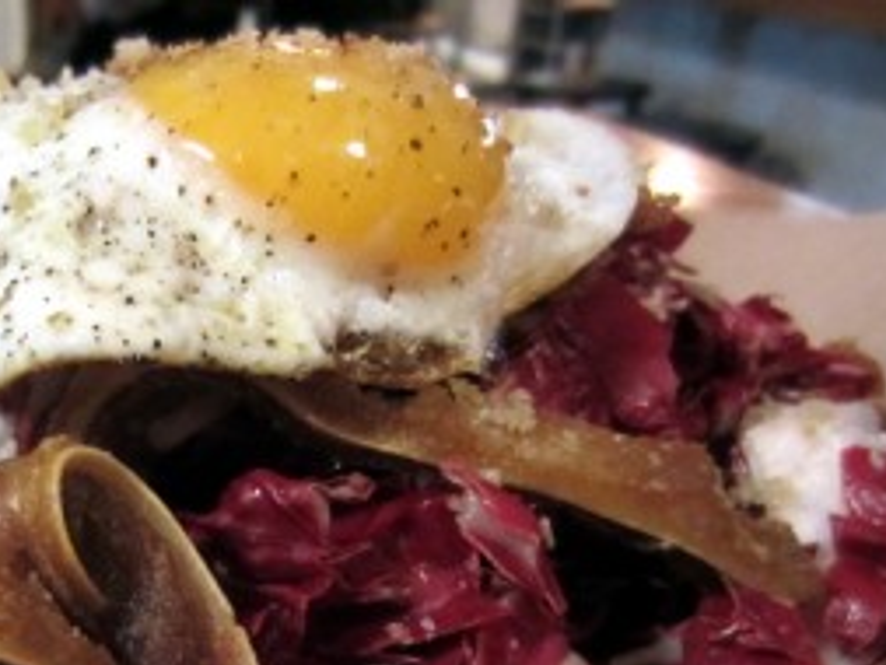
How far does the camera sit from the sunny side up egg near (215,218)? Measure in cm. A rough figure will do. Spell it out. Twenty-five centimetres.
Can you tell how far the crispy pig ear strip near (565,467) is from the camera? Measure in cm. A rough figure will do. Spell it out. Twenty-five centimetres.
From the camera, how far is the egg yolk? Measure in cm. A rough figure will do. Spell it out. Twenty-five centimetres.
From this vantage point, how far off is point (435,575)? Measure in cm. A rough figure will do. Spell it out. Twenty-five centimetres.
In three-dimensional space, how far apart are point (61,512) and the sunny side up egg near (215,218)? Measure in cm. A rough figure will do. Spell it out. Four centimetres.
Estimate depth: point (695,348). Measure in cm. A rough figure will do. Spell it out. Twenty-eight centimetres.
